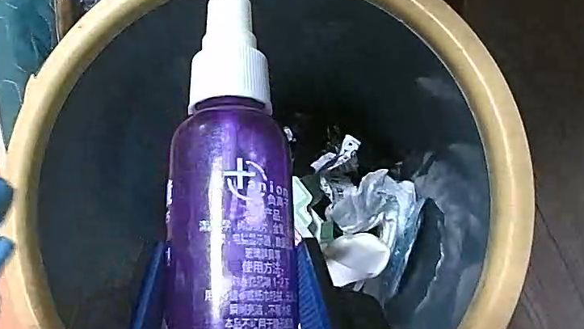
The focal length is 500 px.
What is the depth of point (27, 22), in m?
0.351
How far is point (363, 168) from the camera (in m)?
0.361
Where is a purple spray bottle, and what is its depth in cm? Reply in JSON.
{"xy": [234, 254], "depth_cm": 10.7}
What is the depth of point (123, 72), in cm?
28.0
